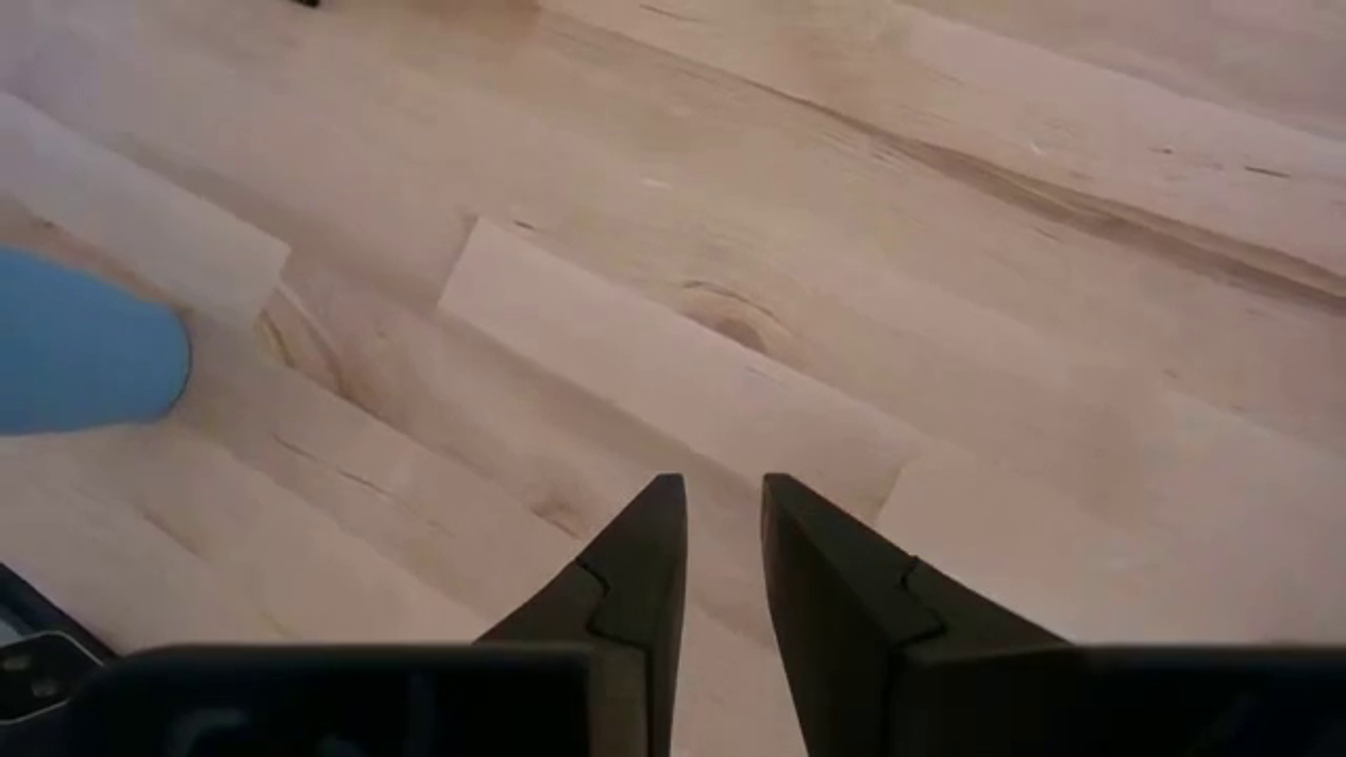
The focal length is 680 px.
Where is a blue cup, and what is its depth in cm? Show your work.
Position in the image: (95, 348)
Opposite edges: (95, 278), (95, 425)
Size in the image = 425 - 278 = 147 px
Physical size: about 5.9 cm
Depth = focal length * physical size / size in the image = 680 * 5.9 / 147 = 27.3 cm
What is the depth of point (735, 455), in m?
0.24
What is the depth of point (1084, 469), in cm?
21.8
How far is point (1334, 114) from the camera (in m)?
0.21
